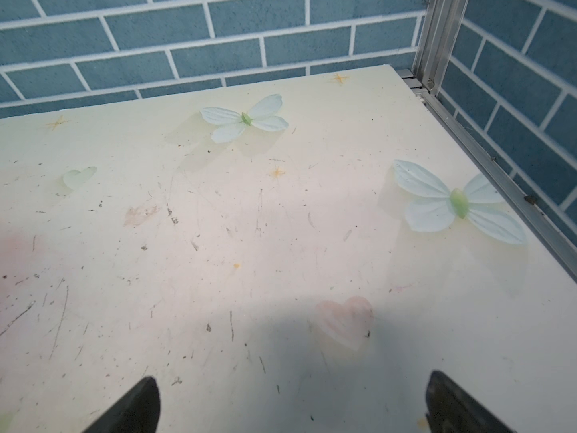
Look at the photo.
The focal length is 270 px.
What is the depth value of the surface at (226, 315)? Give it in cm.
17.4 centimeters
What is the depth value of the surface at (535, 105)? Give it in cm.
27.9 centimeters
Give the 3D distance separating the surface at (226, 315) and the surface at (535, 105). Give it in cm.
34.7 centimeters
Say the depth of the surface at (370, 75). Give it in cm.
38.9 centimeters
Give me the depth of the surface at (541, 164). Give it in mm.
275 millimeters
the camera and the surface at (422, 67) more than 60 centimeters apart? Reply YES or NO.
NO
